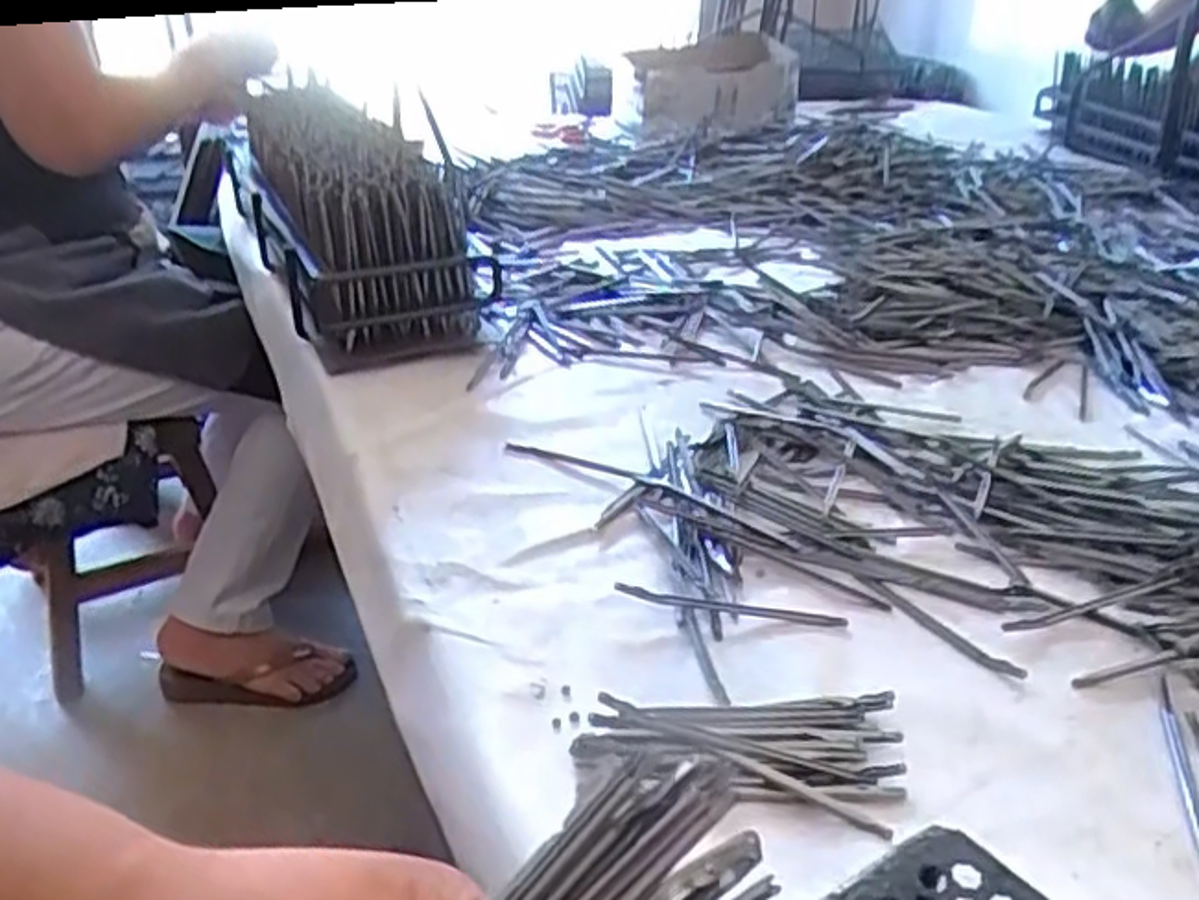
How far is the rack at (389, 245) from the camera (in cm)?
96.3
